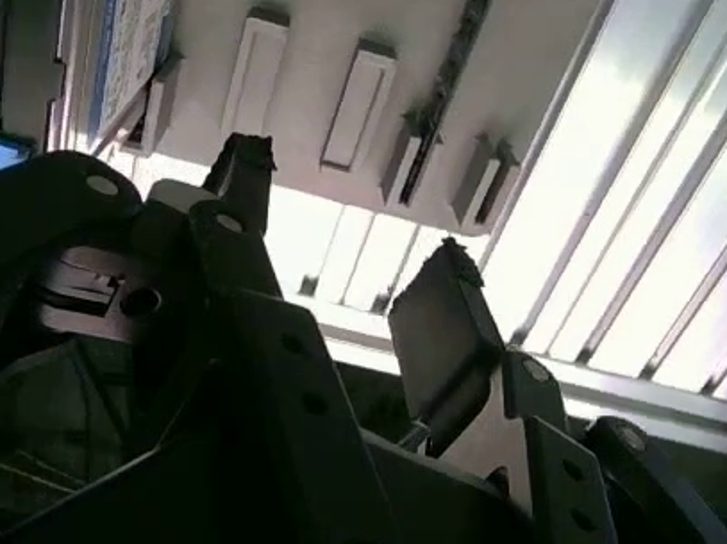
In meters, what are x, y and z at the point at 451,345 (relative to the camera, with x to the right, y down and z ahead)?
(0.016, 0.014, 0.133)

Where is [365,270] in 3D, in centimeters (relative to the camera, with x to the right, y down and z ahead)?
(0.0, -0.1, 36.6)

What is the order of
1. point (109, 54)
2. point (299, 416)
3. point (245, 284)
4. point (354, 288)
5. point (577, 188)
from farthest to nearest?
point (354, 288), point (577, 188), point (109, 54), point (245, 284), point (299, 416)

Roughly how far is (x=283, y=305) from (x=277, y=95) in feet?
0.748

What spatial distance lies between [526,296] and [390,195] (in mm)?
110

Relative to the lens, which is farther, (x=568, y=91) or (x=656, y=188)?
(x=656, y=188)

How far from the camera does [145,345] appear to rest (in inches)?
4.04

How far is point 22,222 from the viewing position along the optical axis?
8.5 cm

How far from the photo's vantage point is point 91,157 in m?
0.104

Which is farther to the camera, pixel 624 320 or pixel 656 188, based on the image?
pixel 624 320

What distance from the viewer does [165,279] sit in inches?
4.04

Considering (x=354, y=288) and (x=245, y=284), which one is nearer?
(x=245, y=284)

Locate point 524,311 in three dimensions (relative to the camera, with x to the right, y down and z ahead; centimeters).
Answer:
(8.4, 2.1, 38.3)

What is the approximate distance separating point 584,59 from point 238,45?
0.489ft

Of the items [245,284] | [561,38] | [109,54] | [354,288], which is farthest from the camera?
[354,288]

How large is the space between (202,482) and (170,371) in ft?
0.098

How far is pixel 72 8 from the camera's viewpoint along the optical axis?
15.0 cm

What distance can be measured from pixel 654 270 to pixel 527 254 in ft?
0.216

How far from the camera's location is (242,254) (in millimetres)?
105

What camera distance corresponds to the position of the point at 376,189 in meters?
0.331

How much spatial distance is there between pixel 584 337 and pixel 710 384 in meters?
0.082

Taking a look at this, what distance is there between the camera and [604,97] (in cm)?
32.4

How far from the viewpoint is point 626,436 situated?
0.118 metres
